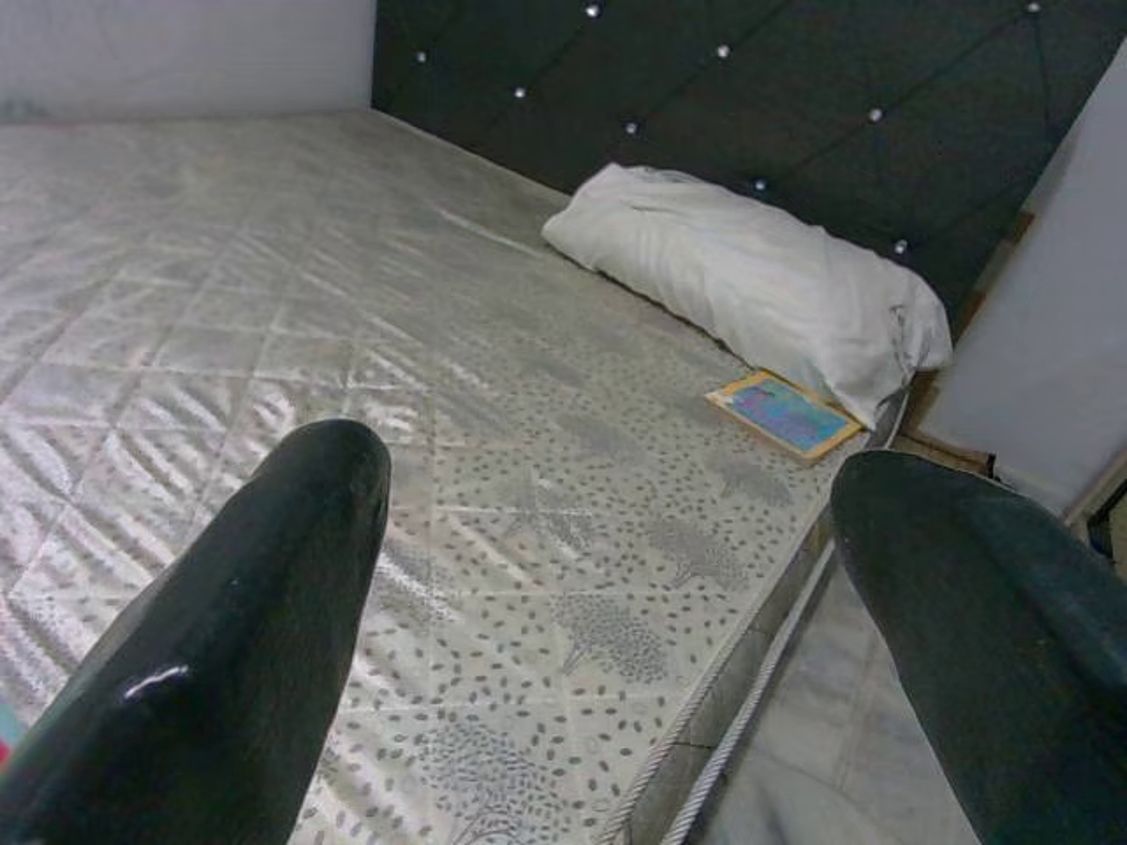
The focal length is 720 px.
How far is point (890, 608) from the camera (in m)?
0.091
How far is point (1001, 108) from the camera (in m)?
1.096
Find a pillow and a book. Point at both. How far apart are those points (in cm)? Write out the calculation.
Pillow: at (803, 303), depth ≈ 101.2 cm
Book: at (772, 405), depth ≈ 95.3 cm
Gap across the image ≈ 15.8 cm
Depth gap = 101.2 − 95.3 = 5.9 cm
Distance = √(gap across the image² + depth gap²) = √(15.8² + 5.9²) = 16.9 cm
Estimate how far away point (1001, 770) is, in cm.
7.1
